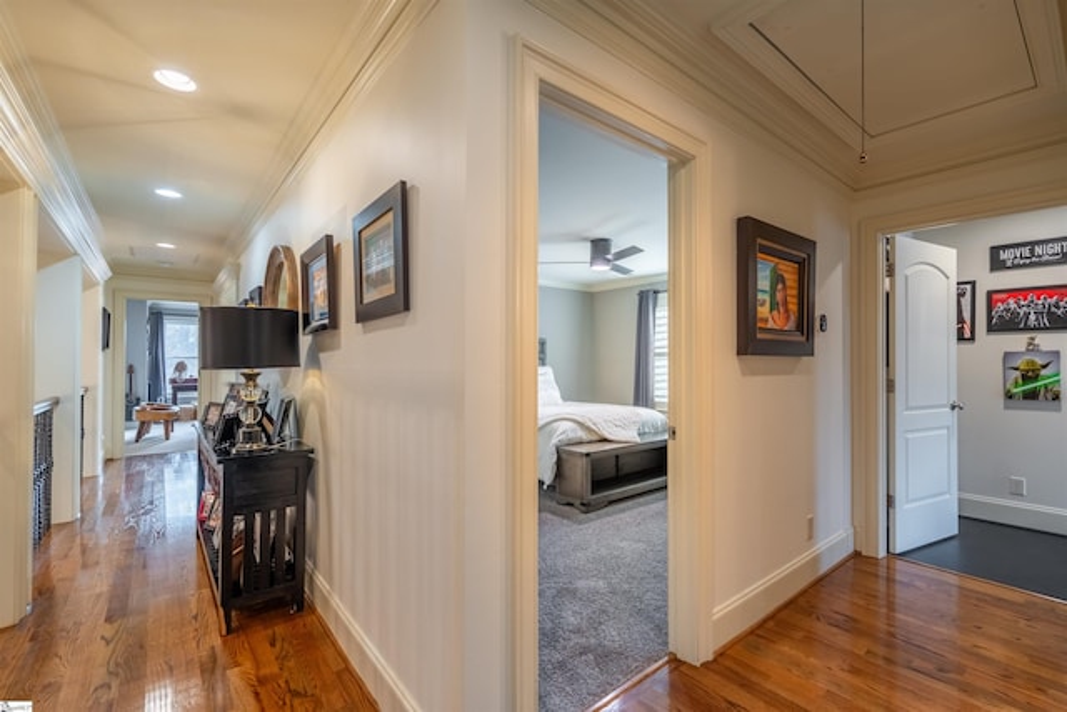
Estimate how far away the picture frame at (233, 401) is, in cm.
331.3
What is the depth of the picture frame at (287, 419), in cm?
269.1
